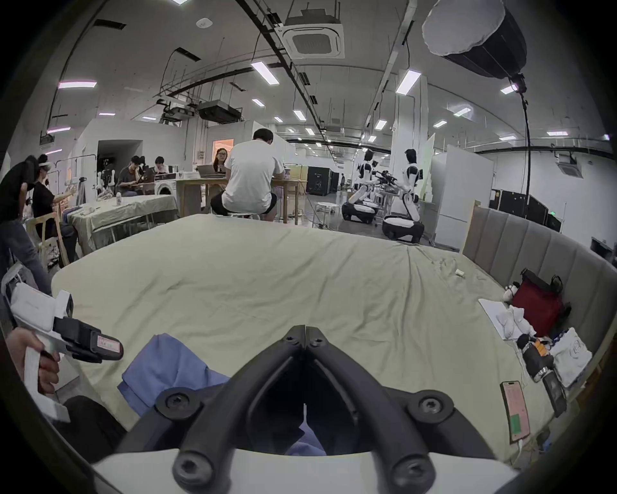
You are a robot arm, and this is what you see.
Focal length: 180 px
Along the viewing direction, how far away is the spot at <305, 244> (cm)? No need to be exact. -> 84 centimetres.
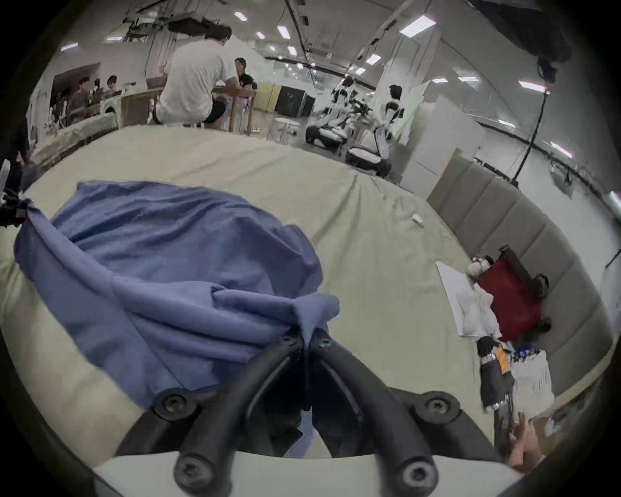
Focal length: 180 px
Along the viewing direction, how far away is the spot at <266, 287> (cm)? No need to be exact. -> 21 centimetres.
